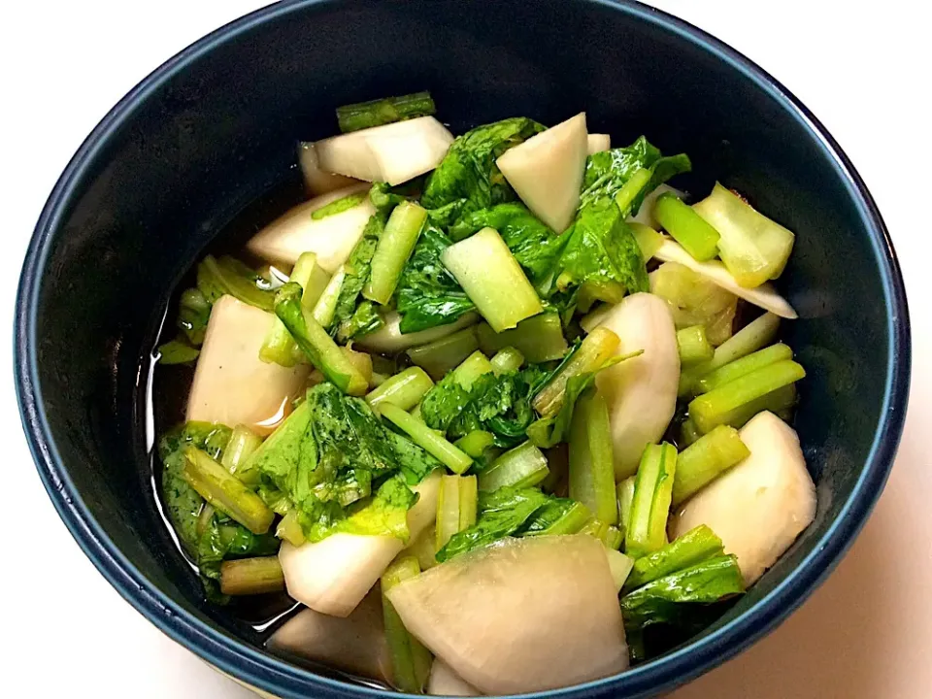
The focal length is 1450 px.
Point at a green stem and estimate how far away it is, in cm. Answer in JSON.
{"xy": [592, 458], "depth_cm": 26.7}
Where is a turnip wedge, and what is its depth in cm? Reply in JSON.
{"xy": [640, 377], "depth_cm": 27.0}
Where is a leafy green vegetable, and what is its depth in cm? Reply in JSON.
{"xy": [337, 461], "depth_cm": 26.4}
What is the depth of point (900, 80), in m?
0.35
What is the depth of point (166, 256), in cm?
31.1
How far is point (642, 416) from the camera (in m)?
0.27
